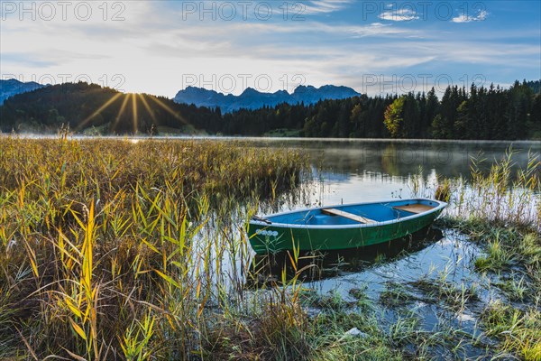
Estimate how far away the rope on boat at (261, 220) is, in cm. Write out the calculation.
Edges: (252, 217), (272, 222)
Physical size: about 38.9 cm
Apparent size = sqrt((272 - 252)^2 + (222 - 217)^2) = 21 px
Focal length: about 320 px
Distance from the camera = focal length * physical size / apparent size = 320 * 38.9 / 21 = 592.8 cm
